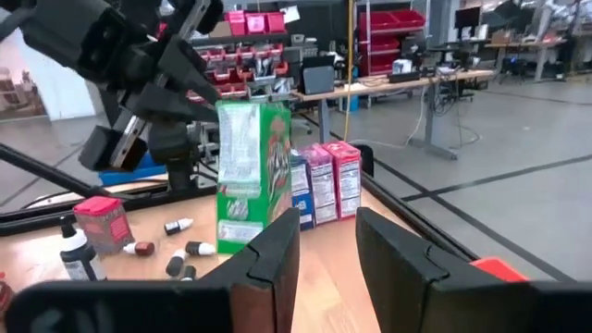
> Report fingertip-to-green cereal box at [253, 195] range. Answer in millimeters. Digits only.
115
